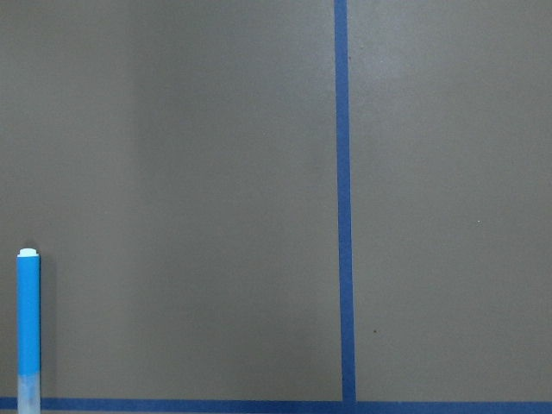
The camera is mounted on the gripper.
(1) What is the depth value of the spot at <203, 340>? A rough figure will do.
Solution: ~32 centimeters.
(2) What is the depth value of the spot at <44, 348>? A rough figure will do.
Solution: ~33 centimeters.
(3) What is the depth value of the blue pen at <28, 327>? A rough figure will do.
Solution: ~32 centimeters.
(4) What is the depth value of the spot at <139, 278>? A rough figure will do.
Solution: ~32 centimeters.
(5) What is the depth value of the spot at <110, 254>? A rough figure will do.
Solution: ~33 centimeters.
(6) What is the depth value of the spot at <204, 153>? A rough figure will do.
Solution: ~33 centimeters.
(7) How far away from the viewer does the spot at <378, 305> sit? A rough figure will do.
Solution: ~31 centimeters.
